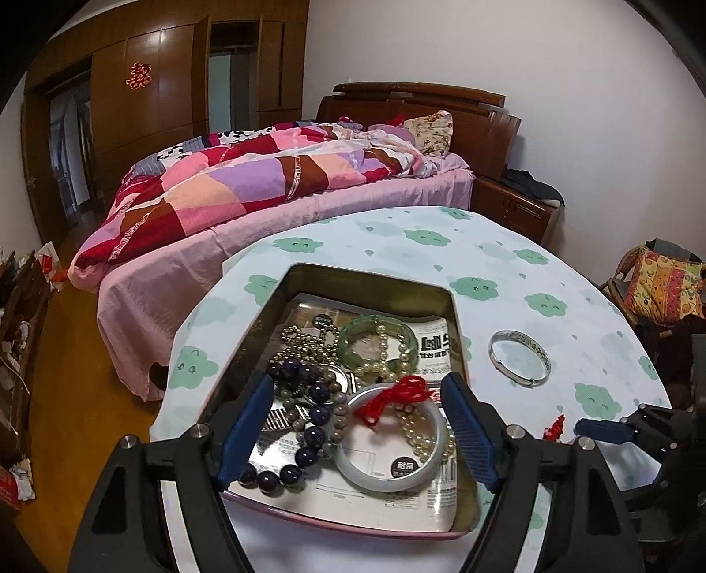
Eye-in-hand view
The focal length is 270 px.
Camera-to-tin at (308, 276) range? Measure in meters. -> Around 0.247 meters
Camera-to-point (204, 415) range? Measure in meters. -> Around 0.118 meters
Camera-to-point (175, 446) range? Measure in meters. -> Around 0.062 meters
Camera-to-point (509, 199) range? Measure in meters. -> Around 1.297 meters
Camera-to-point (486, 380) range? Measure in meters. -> Around 0.208 meters
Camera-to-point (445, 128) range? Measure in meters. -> Around 1.437 meters
